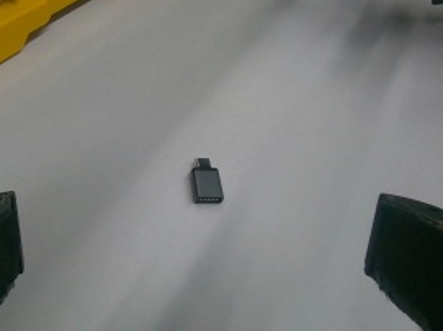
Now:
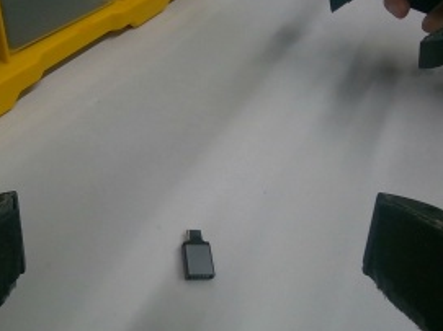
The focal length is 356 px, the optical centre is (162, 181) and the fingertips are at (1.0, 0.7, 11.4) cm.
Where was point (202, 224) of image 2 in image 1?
[211, 153]
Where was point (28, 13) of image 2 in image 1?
out of view
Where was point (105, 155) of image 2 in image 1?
[114, 94]
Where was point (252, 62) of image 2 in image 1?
[258, 11]
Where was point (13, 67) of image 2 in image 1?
[22, 7]
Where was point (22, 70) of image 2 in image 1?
[30, 10]
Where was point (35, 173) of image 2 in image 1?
[46, 111]
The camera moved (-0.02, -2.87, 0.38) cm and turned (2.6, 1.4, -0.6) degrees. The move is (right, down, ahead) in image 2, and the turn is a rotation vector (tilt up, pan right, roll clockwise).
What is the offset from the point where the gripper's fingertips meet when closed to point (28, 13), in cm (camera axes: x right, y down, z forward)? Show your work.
In image 1: out of view, so can't triangulate
Depth ≈ 21.5 cm
Right of the camera = (x − centre x) × depth ÷ focal length = (28 − 162) × 21.5 ÷ 356 = -8.1 cm
Down from the camera = (y − centre y) × depth ÷ focal length = (13 − 181) × 21.5 ÷ 356 = -10.1 cm
From the fingertips = (right, down, depth) − fingertips = (-8.1, -10.1, 21.5) − (1.0, 0.7, 11.4) = (-9.1, -10.8, 10.1) cm
Would the fingertips close on that exact spot? no
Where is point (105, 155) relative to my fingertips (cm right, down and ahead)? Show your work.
In image 1: (114, 94)
Lens distortion: small
With the camera's turn undone = (114, 94) rotated by (-2.6, -1.4, 0.6) degrees = (106, 110)
Parallax in y = 110 − 155 = -45 px
Pixels from centre = 110 − 181 = -71 px
Depth = (focal length × move down − pixels from centre × move ahead) ÷ parallax = (356 × (-2.87) − (-71) × 0.38) ÷ (-45) = (-1021.72 − (-26.98)) ÷ (-45) = -994.74 ÷ (-45) = 22.1 cm
Right of the camera = (x − centre x) × depth ÷ focal length = (105 − 162) × 22.1 ÷ 356 = -3.5 cm
Down from the camera = (y − centre y) × depth ÷ focal length = (155 − 181) × 22.1 ÷ 356 = -1.6 cm
From the fingertips = (right, down, depth) − fingertips = (-3.5, -1.6, 22.1) − (1.0, 0.7, 11.4) = (-4.5, -2.3, 10.7) cm
Would the fingertips close on that exact spot? no
